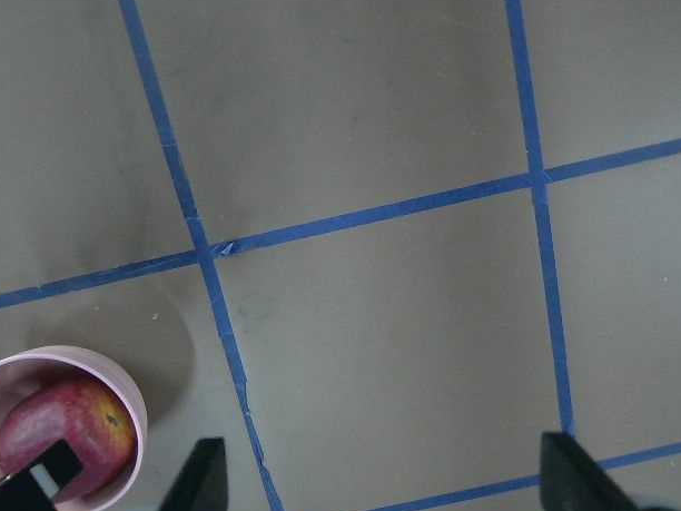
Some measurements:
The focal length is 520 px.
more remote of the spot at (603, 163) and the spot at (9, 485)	the spot at (603, 163)
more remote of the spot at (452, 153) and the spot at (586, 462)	the spot at (452, 153)
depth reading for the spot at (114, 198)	34.6 centimeters
